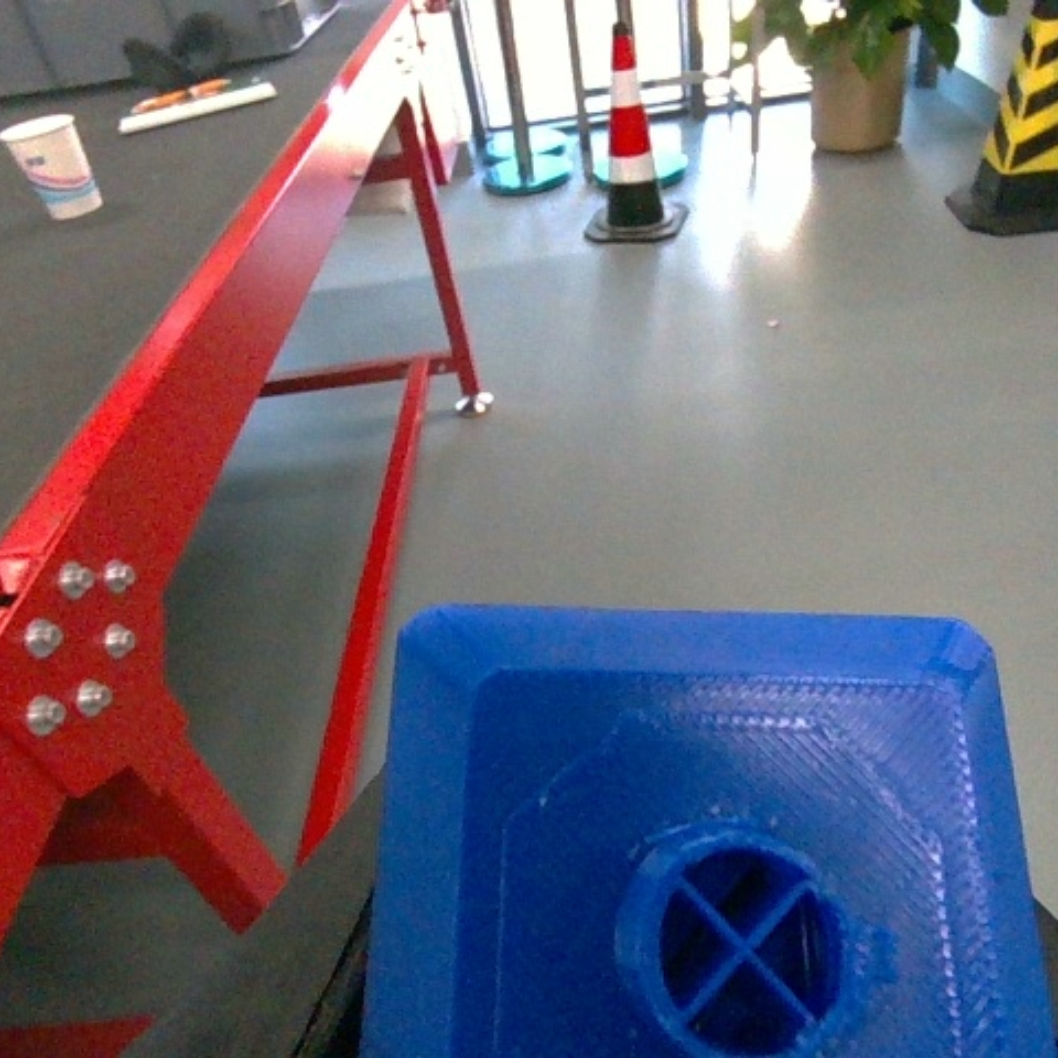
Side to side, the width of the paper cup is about 6.5 cm.
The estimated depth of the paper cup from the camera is 92.5 cm.
